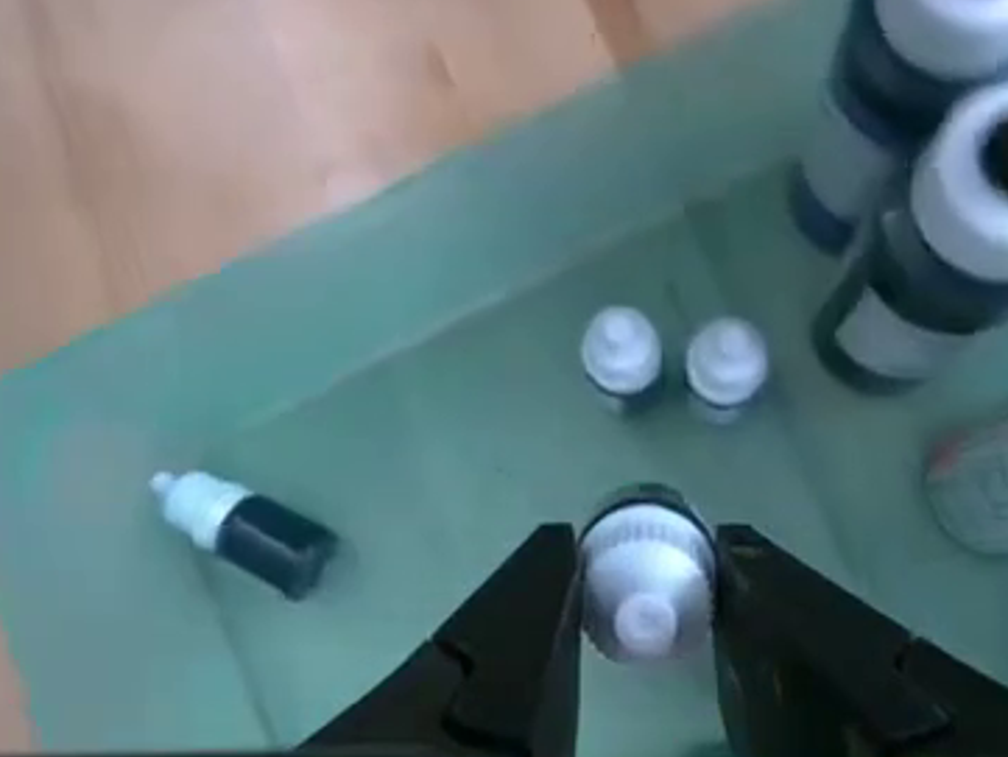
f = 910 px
The green tray at 356,372 is how far from the camera, in cm? Round it.
about 24 cm
How far is the white cap at 727,350 from where the picture was taken, in cm? Round it.
about 19 cm
